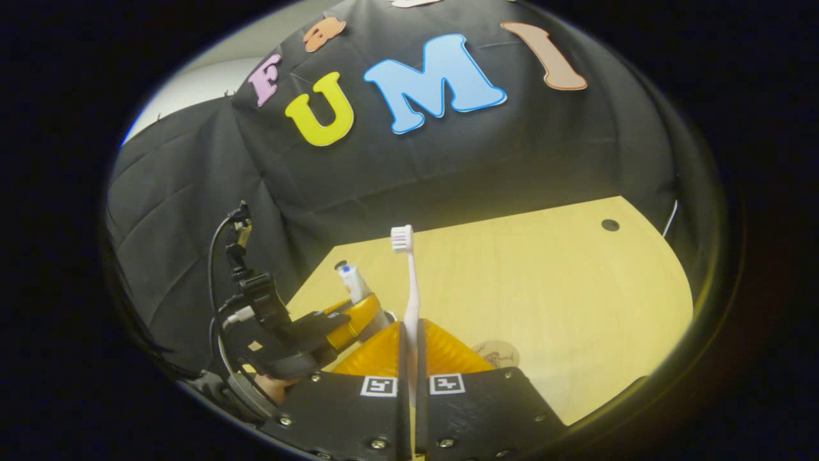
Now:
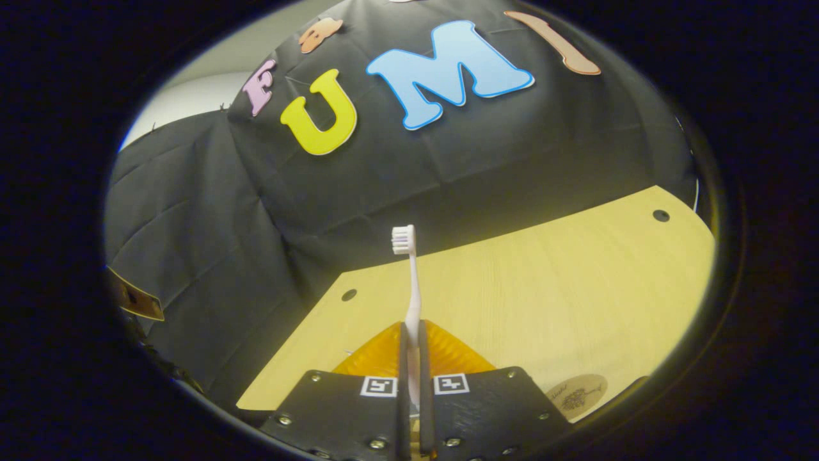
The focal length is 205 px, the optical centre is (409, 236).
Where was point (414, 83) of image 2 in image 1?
[403, 94]
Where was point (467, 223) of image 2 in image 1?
[437, 211]
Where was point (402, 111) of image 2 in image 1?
[391, 117]
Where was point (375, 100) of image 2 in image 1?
[370, 104]
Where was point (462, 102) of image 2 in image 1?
[440, 115]
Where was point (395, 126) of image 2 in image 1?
[385, 129]
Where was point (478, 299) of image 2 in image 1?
[433, 271]
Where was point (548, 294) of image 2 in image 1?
[483, 273]
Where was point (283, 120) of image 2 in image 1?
[287, 113]
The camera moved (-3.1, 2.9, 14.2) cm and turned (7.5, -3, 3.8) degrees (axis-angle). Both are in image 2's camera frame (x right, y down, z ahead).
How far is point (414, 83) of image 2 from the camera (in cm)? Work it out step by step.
Same point in image 1: (403, 94)
Lens distortion: too large to triangulate
Depth ≈ 37.9 cm
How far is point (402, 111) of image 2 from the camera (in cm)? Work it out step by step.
Same point in image 1: (391, 117)
Lens distortion: too large to triangulate
Depth ≈ 44.0 cm
